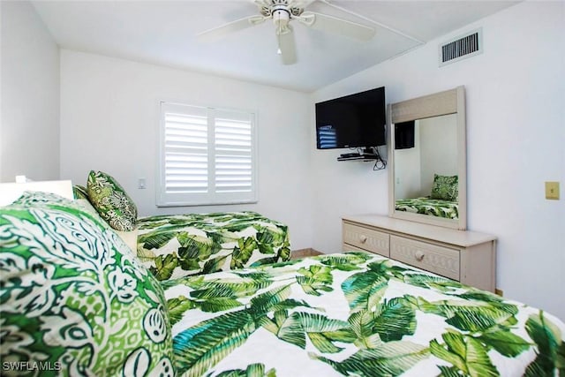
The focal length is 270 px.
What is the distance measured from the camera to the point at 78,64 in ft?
9.18

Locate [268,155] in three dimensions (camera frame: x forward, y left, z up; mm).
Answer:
(3896, 198, 473)

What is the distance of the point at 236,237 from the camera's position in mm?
2189

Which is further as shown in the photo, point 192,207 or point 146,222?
point 192,207

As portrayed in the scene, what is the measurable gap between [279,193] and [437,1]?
276 centimetres

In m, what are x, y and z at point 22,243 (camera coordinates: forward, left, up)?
(0.45, 0.44, -0.09)

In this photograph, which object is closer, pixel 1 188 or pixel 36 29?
pixel 1 188

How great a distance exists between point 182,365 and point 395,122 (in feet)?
9.39

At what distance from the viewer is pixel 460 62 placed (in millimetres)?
2330

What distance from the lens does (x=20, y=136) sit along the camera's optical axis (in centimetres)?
185

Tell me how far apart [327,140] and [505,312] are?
2.68 m

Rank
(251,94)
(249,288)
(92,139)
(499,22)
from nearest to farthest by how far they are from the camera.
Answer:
(249,288), (499,22), (92,139), (251,94)

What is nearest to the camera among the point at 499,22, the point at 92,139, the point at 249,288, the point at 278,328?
the point at 278,328

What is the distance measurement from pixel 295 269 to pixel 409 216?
6.04ft

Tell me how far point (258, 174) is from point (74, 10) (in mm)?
2442

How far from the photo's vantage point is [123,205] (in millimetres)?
2150

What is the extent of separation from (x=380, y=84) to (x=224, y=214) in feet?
7.56

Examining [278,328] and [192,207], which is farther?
[192,207]

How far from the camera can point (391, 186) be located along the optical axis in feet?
9.62

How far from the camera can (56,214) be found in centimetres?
60

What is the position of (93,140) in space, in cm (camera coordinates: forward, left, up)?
(289, 204, 51)

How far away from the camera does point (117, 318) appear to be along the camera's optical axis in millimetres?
521

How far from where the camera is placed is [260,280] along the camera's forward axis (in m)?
1.24
